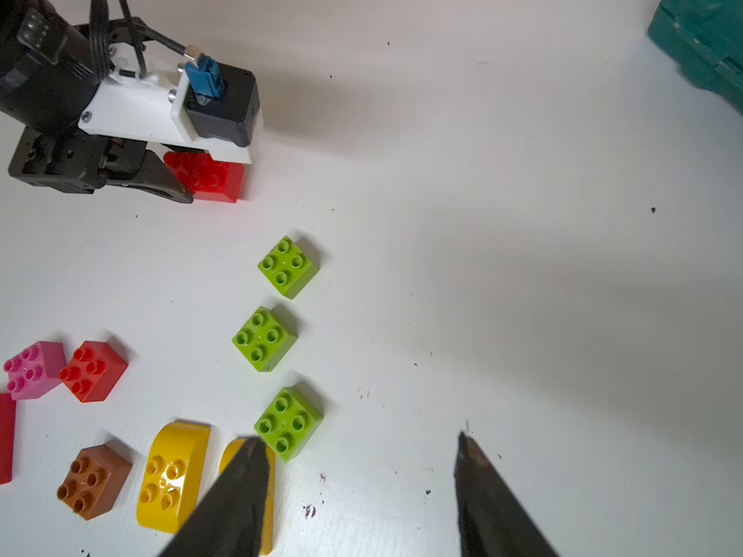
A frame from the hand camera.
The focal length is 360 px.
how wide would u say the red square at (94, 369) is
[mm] 38 mm
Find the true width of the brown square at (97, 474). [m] 0.039 m
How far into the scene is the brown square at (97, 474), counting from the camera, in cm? 24.9 cm
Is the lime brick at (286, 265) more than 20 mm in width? Yep
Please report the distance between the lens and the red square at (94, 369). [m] 0.273 m
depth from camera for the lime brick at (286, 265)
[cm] 27.3 cm
